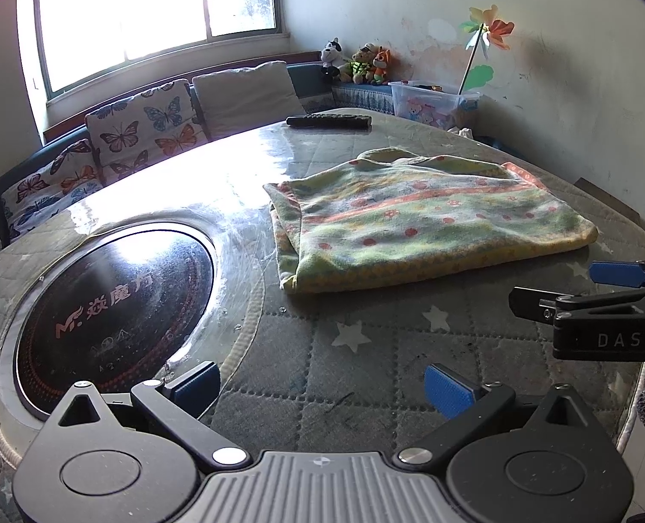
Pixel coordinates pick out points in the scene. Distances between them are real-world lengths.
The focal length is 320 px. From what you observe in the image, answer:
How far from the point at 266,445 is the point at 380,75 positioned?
2.08m

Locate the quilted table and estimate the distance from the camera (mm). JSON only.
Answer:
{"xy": [321, 355], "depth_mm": 183}

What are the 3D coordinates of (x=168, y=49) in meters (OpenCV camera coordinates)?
(-1.219, -1.730, 1.909)

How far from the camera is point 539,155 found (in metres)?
1.22

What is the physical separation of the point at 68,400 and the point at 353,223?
0.23 m

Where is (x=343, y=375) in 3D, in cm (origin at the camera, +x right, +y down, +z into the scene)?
(1.2, 6.4, 17.1)

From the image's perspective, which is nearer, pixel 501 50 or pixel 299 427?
pixel 299 427

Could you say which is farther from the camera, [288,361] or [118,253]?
[118,253]

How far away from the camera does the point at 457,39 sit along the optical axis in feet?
4.18

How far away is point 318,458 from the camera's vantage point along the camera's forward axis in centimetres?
5.9

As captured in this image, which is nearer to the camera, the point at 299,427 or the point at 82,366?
the point at 299,427

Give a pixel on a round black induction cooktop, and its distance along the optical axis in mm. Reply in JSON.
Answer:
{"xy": [110, 308], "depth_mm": 227}

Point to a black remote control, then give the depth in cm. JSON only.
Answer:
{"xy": [329, 121], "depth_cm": 56.9}

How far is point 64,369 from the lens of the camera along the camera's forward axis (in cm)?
17.6

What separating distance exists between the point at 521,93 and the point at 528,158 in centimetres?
33.5

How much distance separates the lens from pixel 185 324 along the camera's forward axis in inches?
8.27

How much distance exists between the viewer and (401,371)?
0.558 feet

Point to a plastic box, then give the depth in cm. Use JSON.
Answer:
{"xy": [431, 102], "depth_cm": 134.7}

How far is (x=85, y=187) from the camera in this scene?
1244 mm

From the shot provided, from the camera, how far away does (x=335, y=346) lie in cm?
18.8

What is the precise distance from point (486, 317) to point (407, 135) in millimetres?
414
